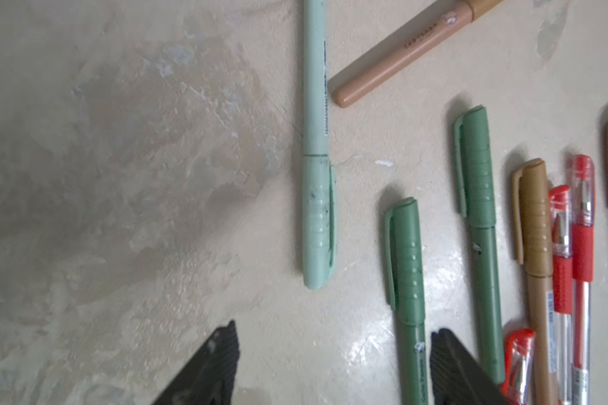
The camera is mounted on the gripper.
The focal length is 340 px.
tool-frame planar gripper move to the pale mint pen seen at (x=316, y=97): 1 cm left, then 4 cm up.
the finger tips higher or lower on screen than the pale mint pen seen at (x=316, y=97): Lower.
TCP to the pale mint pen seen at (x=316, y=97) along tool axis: 9 cm.
